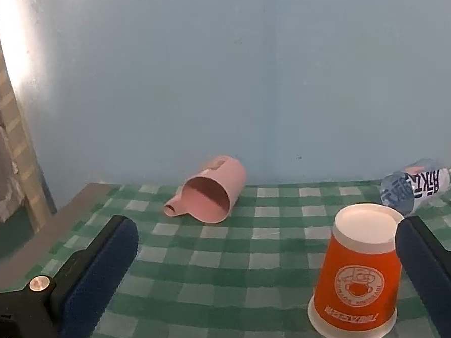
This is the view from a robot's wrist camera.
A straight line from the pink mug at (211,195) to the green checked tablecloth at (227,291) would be 16.8 centimetres long.
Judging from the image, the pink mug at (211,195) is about 11.2 centimetres long.
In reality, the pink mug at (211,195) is 7.5 centimetres wide.
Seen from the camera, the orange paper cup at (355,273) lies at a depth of 20.7 centimetres.
